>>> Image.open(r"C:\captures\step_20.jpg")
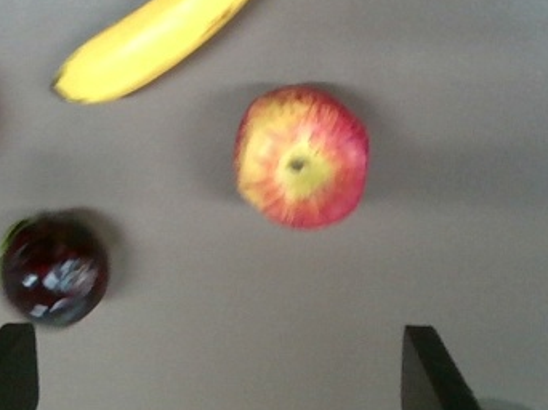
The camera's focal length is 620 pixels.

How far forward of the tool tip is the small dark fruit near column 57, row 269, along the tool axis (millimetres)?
160
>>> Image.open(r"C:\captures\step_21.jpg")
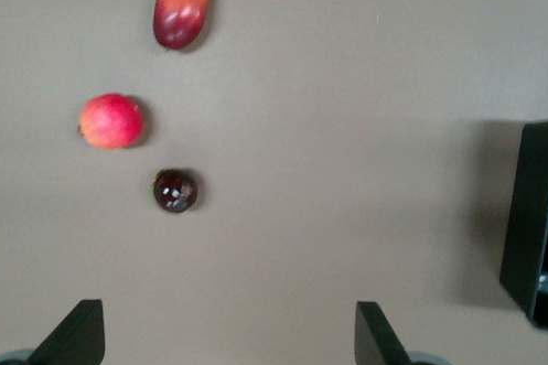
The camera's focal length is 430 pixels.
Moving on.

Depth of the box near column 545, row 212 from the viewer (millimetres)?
465
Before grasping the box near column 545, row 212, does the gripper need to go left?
no
